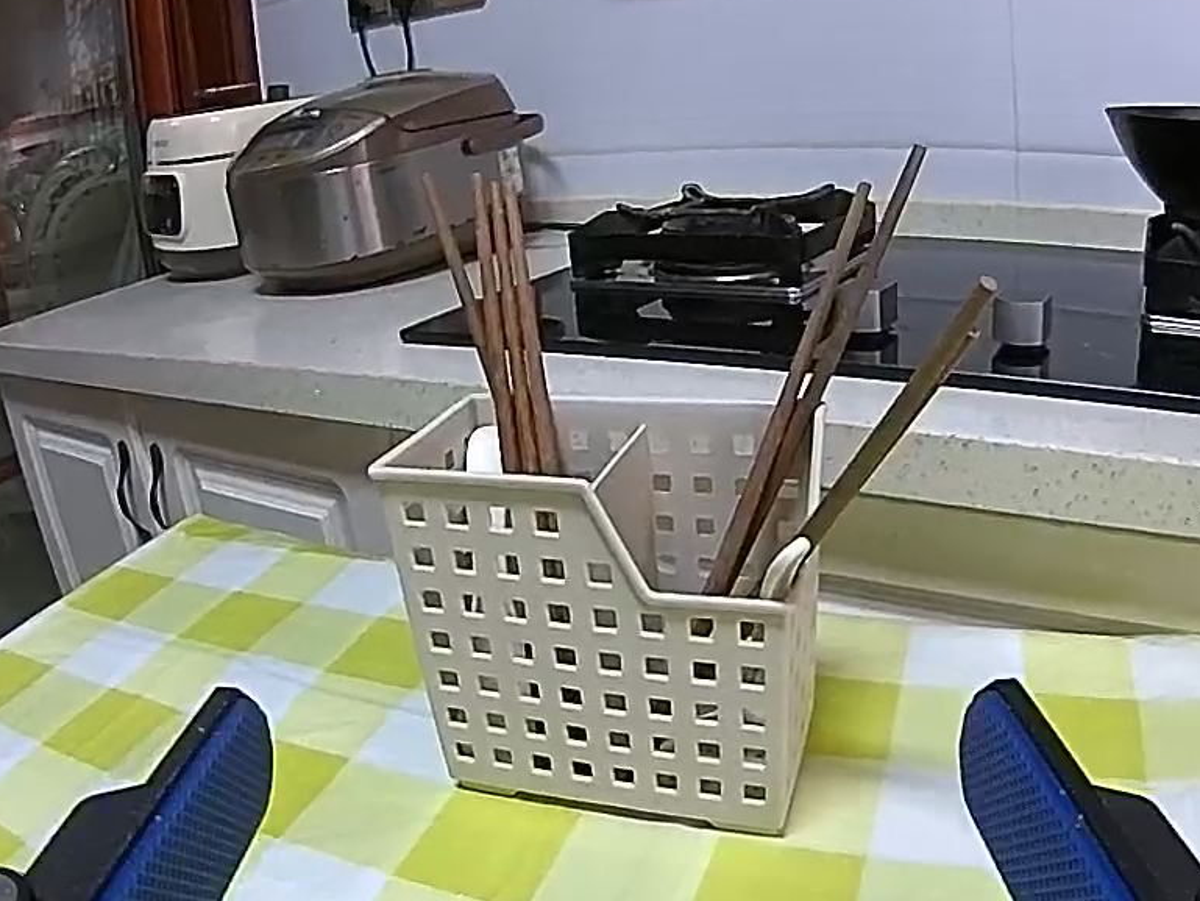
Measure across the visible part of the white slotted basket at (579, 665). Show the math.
Actual span ≈ 15.9 cm
Edge pixels: (589, 804), (594, 404)
Span in pixels = √((594 − 589)² + (804 − 404)²) = 400 px
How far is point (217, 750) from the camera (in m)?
0.097
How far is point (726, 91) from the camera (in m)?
1.066
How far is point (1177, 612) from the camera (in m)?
0.431
